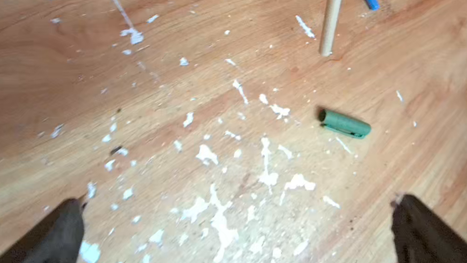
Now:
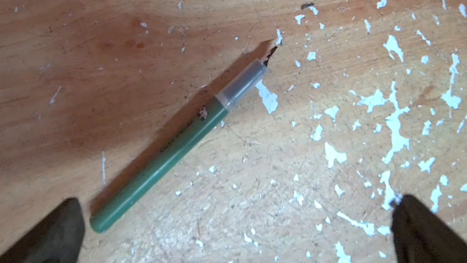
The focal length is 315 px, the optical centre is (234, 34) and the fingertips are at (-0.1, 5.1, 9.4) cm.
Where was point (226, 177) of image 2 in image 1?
out of view
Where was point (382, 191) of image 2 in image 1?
out of view
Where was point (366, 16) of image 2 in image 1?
[175, 137]
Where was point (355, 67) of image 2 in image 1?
[172, 186]
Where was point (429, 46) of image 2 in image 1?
[239, 141]
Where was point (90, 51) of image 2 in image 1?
out of view
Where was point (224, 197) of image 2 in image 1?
out of view
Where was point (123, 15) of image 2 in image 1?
out of view
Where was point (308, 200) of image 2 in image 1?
out of view
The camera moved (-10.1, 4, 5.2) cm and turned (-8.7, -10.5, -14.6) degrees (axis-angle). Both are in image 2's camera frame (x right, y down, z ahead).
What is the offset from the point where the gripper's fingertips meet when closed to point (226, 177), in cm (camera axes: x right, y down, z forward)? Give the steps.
Same point in image 1: out of view, so can't triangulate
Depth ~ 17.3 cm
Right of the camera ~ -0.5 cm
Down from the camera ~ 7.4 cm
From the fingertips = (right, down, depth) - fingertips = (-0.5, 7.4, 17.3) - (-0.1, 5.1, 9.4) = (-0.4, 2.3, 7.9) cm
Would the fingertips close on that exact spot? no
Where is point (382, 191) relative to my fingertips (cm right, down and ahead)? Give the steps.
Same point in image 1: out of view, so can't triangulate
Depth ~ 20.2 cm
Right of the camera ~ 9.5 cm
Down from the camera ~ 9.5 cm
From the fingertips = (right, down, depth) - fingertips = (9.5, 9.5, 20.2) - (-0.1, 5.1, 9.4) = (9.6, 4.4, 10.8) cm
Would the fingertips close on that exact spot? no
